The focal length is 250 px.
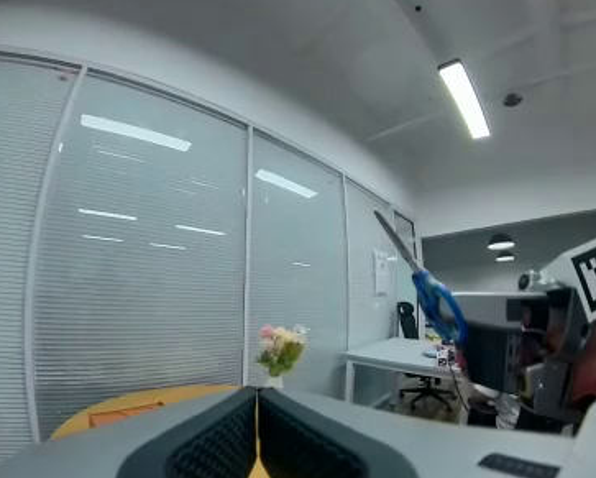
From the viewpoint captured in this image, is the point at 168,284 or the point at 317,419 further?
the point at 168,284

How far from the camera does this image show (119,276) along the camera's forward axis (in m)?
0.916

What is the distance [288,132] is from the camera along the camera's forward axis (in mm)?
1941

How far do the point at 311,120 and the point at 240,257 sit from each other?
4.920 ft

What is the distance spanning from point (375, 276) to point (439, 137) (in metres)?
2.642

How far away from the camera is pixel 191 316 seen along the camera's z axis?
112.8 centimetres

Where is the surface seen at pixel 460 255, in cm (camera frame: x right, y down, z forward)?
(255.8, 20.4, 369.3)

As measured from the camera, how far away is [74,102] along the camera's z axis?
0.852 metres

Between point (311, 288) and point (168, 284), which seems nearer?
point (168, 284)

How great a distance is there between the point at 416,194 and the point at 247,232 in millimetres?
3433

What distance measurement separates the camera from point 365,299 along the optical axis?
234.9cm

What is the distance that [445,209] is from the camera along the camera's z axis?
367.7 cm

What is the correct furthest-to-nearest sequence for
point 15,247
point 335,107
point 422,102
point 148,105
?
point 422,102, point 335,107, point 148,105, point 15,247

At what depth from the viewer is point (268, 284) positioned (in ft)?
4.966

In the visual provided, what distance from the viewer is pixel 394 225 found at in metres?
3.226

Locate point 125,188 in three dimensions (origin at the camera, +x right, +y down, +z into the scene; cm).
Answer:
(-80.8, -26.7, 100.3)

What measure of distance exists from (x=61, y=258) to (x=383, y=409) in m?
3.079

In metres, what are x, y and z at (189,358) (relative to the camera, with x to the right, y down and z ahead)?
(-0.533, 0.606, 1.074)

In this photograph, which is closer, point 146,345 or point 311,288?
point 146,345

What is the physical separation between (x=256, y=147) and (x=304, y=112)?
0.788m

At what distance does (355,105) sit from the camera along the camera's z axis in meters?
2.960

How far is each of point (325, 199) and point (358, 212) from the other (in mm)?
524

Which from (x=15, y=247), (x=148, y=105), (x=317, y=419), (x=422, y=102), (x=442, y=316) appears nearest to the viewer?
(x=317, y=419)
